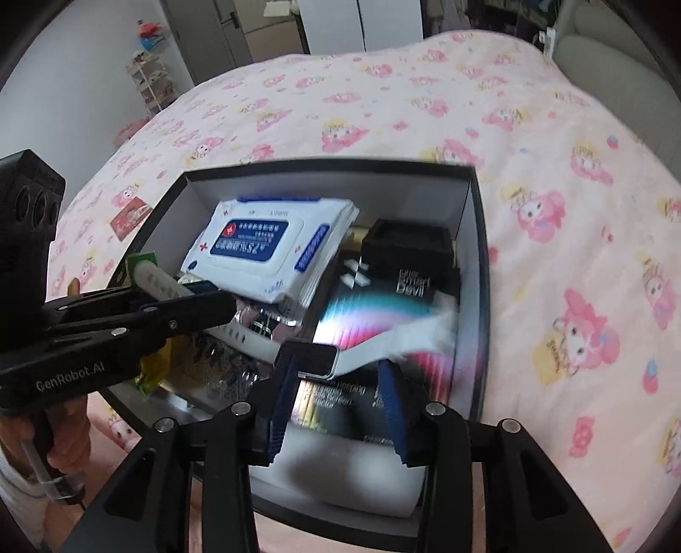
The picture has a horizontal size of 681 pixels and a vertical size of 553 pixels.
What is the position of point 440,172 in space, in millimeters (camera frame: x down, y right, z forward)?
(-90, 79, 175)

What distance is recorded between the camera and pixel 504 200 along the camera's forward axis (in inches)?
9.65

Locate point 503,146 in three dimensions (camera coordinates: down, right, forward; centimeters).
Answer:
(-21.7, 25.1, 29.1)

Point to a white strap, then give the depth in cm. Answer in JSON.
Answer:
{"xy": [319, 362], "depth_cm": 17.0}

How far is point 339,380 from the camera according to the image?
172 millimetres

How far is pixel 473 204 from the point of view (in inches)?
6.23

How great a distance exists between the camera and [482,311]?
120 mm

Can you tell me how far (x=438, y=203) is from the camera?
200mm

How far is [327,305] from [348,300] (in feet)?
0.055

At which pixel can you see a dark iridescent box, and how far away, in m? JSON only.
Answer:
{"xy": [383, 306], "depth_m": 0.192}

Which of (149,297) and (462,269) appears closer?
(149,297)

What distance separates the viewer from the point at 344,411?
6.38 inches

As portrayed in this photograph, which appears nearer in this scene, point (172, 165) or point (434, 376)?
point (434, 376)

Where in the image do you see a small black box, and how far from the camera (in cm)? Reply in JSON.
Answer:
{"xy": [408, 246], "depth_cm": 18.3}

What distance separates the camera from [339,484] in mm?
109

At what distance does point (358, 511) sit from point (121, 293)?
0.190 meters

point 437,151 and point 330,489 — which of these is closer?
point 330,489

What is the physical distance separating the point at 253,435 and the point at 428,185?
0.200 metres

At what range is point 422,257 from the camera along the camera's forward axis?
0.182 m

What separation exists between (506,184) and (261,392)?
33.6 centimetres
